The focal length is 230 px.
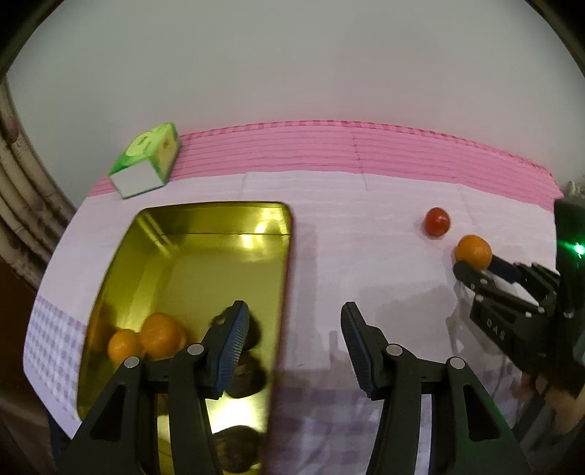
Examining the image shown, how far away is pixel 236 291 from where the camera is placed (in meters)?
0.20

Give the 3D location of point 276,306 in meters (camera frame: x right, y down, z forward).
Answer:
(-0.014, 0.050, 0.185)

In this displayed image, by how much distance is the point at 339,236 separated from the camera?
22.2 cm

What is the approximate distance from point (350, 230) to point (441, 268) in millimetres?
103

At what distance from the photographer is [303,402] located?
139 millimetres

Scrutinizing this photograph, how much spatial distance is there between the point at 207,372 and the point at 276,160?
0.953ft

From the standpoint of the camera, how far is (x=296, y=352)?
0.536 feet

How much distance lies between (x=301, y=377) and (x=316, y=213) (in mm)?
164

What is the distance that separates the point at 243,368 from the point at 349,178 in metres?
0.24

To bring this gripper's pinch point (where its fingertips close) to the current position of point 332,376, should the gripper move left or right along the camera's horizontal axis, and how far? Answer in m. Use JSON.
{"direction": "right", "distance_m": 0.030}

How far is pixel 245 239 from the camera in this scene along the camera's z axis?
0.743ft

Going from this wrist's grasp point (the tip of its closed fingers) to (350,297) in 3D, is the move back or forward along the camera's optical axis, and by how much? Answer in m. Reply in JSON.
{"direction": "forward", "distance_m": 0.055}

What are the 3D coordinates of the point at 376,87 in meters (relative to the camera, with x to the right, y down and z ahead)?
(0.140, -0.273, 0.295)

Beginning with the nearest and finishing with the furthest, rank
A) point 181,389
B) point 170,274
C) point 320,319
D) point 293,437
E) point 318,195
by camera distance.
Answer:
point 181,389 → point 293,437 → point 320,319 → point 170,274 → point 318,195

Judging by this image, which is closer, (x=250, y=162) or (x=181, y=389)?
(x=181, y=389)

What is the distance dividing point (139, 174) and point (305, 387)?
354 mm

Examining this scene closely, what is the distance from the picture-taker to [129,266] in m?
0.19

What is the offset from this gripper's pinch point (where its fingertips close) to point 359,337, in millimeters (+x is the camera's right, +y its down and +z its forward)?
(27, 2, -46)

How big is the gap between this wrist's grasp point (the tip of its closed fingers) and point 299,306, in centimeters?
5.7

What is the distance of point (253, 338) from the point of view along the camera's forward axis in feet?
0.56

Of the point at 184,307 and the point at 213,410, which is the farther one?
the point at 184,307

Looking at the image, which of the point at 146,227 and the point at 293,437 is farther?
the point at 146,227

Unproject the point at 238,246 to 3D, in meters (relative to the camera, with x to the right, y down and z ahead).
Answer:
(-0.056, -0.001, 0.222)

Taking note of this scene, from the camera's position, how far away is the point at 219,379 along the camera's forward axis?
0.07 metres

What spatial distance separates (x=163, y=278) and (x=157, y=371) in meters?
0.17

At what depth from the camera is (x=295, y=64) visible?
0.28m

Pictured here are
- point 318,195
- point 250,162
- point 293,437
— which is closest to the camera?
point 293,437
